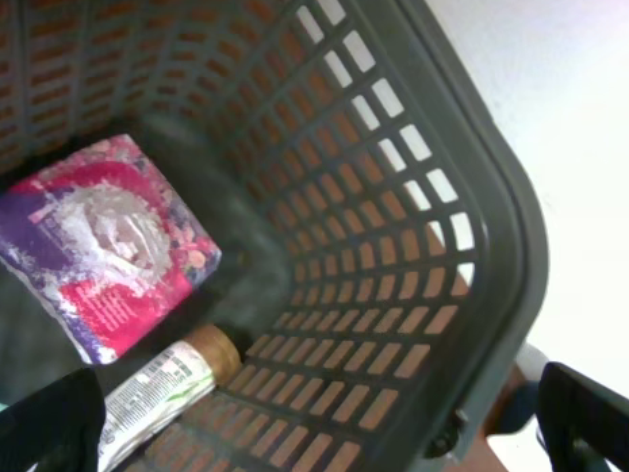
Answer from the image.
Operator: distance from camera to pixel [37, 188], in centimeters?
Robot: 31.1 centimetres
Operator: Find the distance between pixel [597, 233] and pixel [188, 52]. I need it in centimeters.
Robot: 48.3 centimetres
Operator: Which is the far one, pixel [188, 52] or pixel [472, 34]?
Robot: Pixel [472, 34]
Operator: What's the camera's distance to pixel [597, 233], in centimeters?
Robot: 50.5 centimetres
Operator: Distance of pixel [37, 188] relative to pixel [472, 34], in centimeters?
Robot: 44.2 centimetres
